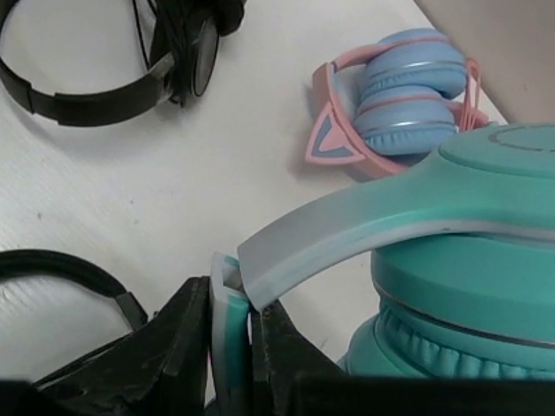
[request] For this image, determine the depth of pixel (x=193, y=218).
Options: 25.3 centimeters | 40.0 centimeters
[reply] 40.0 centimeters
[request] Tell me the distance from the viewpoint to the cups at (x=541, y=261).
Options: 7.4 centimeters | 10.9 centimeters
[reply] 10.9 centimeters
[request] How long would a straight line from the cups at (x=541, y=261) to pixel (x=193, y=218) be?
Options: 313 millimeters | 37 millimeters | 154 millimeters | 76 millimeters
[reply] 313 millimeters
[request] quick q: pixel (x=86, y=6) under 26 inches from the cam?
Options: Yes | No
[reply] Yes
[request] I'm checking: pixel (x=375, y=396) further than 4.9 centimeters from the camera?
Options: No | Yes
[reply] No
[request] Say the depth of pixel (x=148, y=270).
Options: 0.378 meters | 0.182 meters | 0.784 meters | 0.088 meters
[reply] 0.378 meters
